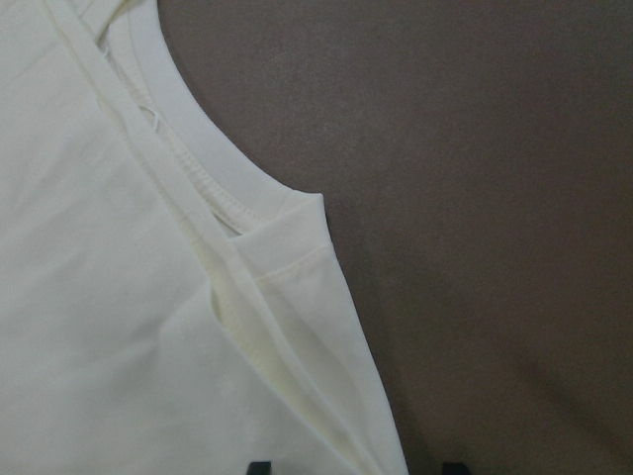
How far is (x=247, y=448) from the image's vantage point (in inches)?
6.27

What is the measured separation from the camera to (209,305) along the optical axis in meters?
0.180

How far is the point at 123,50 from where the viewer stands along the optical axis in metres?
0.238

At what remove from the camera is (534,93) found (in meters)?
0.195

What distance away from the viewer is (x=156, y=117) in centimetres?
21.9

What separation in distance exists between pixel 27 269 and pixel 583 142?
238 mm

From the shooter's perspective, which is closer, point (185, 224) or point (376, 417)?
point (376, 417)

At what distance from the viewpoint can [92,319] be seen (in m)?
0.184

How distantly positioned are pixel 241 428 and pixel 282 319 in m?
0.041

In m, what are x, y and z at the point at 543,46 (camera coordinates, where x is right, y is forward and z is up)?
(0.100, 0.203, 0.084)

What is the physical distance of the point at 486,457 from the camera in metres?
0.150

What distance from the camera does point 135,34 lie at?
24.1 cm

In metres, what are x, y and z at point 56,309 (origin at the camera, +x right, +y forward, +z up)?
(-0.107, 0.187, -0.030)

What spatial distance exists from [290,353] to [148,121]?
13.1 cm

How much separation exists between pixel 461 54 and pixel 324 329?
13.8 centimetres

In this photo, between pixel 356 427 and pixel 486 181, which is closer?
pixel 356 427

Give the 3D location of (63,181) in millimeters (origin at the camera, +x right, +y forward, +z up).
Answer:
(-117, 211, 25)

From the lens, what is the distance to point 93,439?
166 mm

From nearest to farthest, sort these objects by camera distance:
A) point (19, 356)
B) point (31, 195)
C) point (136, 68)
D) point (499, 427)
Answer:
point (499, 427), point (19, 356), point (31, 195), point (136, 68)

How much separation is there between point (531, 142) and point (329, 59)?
0.324ft

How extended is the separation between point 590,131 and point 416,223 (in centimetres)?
8.1

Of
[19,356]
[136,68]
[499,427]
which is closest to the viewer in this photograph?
[499,427]

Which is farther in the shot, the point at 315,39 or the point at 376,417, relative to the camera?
the point at 315,39
